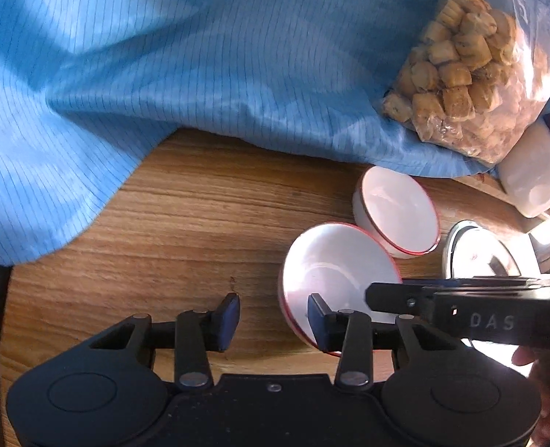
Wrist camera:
- Need depth of the point at (490, 169) from the camera. Tell me briefly.
- 0.241 meters from the camera.
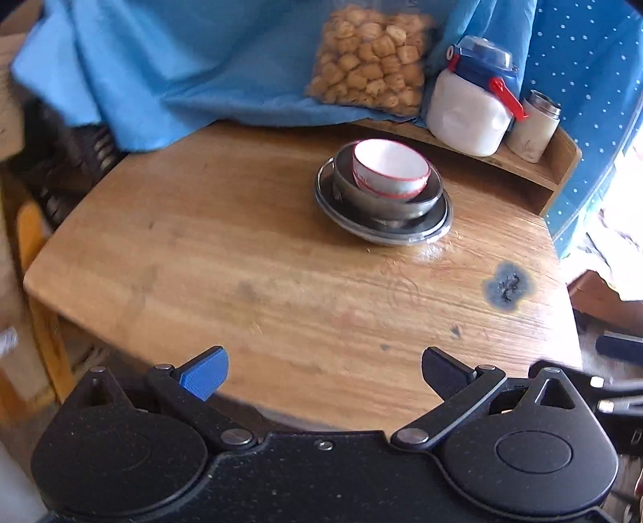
- Need depth of the point at (139, 192) from the camera. Tell me briefly.
- 0.351 meters from the camera.
